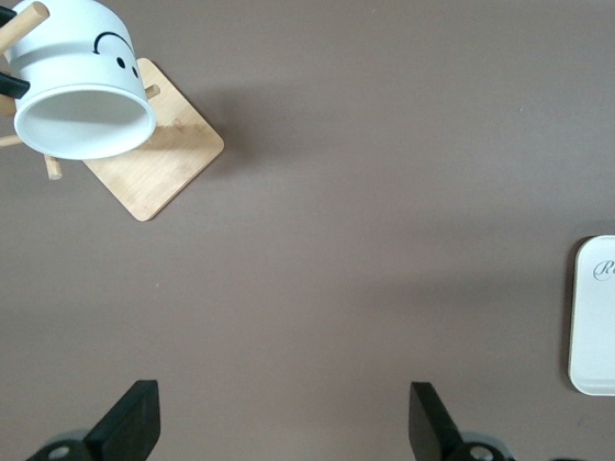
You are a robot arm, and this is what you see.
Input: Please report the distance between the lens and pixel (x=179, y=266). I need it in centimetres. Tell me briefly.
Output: Approximately 59.4 centimetres.
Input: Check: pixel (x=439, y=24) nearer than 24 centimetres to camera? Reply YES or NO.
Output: NO
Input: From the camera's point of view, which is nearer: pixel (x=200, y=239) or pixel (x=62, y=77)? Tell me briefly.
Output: Going with pixel (x=62, y=77).
